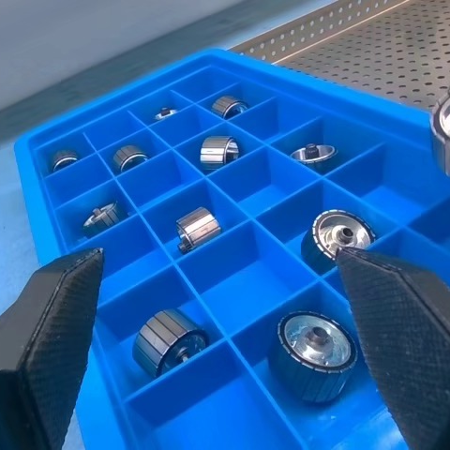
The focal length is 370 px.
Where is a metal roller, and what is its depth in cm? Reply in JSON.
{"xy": [169, 339], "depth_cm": 17.3}
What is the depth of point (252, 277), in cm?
22.0
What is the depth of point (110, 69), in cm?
63.4
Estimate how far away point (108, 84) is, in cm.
57.9
